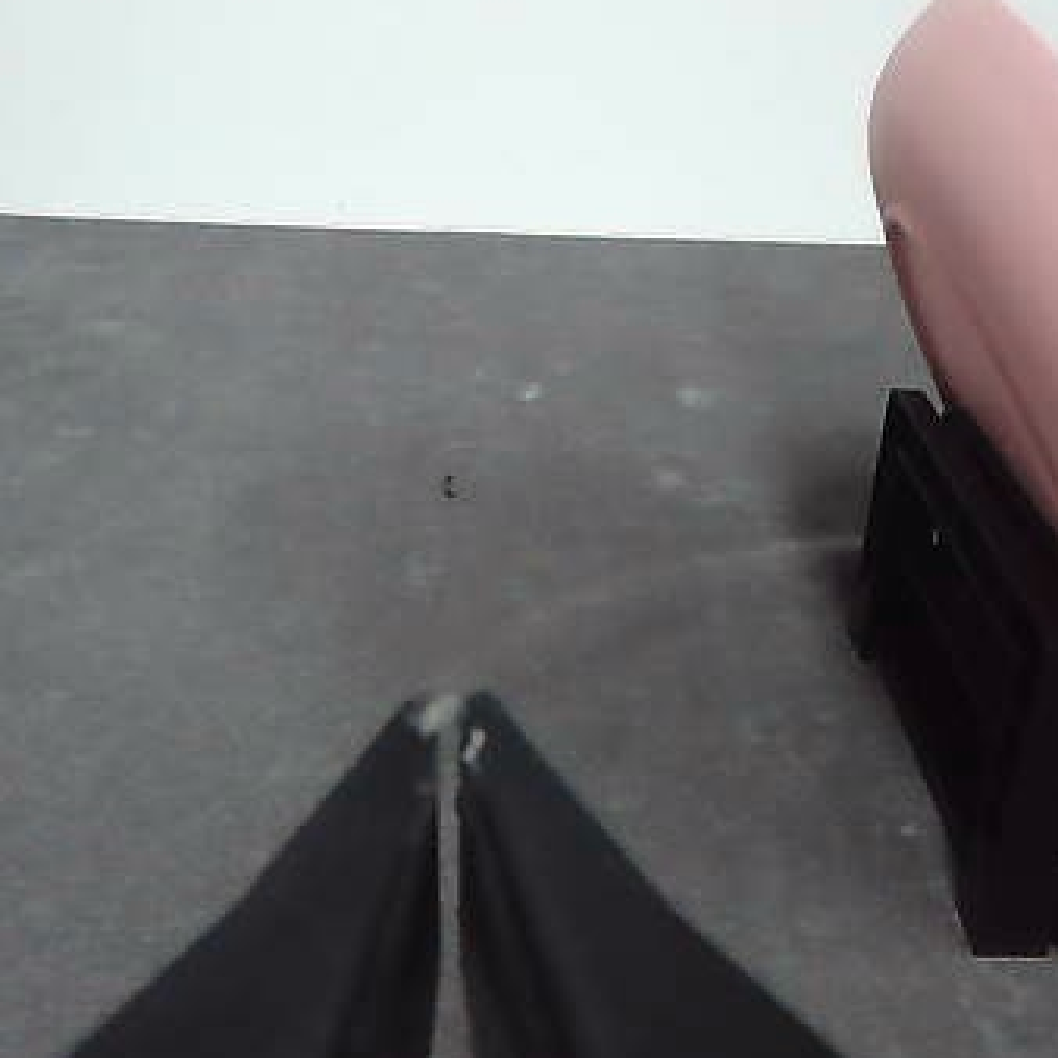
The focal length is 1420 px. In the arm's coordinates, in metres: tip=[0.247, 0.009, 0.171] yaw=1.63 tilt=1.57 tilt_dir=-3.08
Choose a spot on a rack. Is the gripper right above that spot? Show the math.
Rack: at (1053, 730)
Spot straight below the gripper: below the image
Error right in the image ≈ 0.119 m
Error up in the image ≈ 0.136 m
Image right, in the arm's axes = (cos(yaw), sin(yaw)) = (cos(1.63), sin(1.63)) = (-0.059, 0.998)
Image up, in the arm's axes = (-sin(yaw), cos(yaw)) = (-0.998, -0.059)
Move = error right × image right + error up × image up = 0.119 × (-0.059, 0.998) + 0.136 × (-0.998, -0.059) = (-0.143, 0.111) m
Goal = tip + move = (0.247, 0.009) + (-0.143, 0.111) = (0.104, 0.120) m
Distance to move = √((-0.143)² + 0.111²) = 0.181 m
Lined up (within 0.02 m)? 0.181 ≥ 0.02, so no
